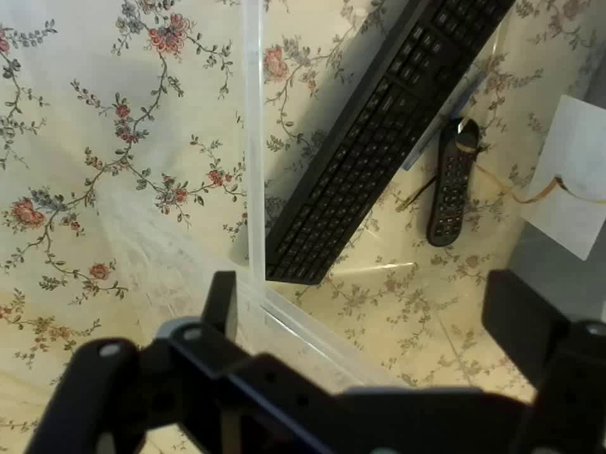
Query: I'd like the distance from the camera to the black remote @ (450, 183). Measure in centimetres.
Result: approx. 63.8 centimetres
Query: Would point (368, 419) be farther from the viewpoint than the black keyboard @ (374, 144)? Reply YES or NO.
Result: NO
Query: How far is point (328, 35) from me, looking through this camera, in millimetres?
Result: approx. 522 millimetres
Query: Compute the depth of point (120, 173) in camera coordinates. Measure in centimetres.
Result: approx. 52.6 centimetres
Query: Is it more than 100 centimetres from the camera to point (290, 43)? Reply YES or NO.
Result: NO
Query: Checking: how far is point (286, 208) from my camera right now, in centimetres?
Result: approx. 61.2 centimetres
